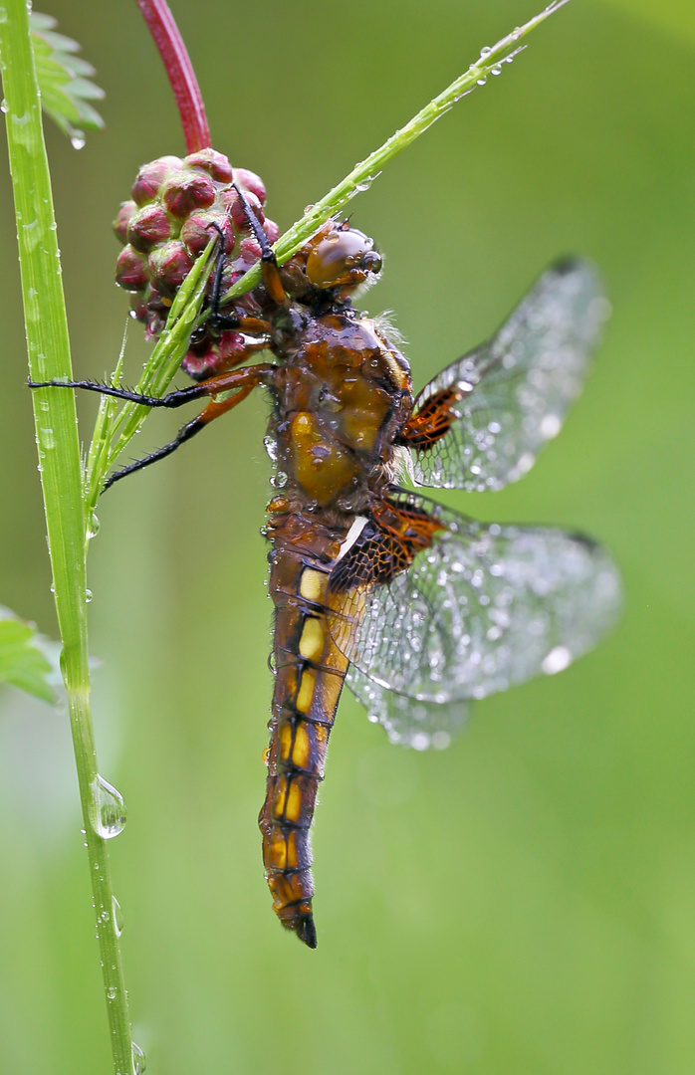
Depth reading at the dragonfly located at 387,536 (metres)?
0.077
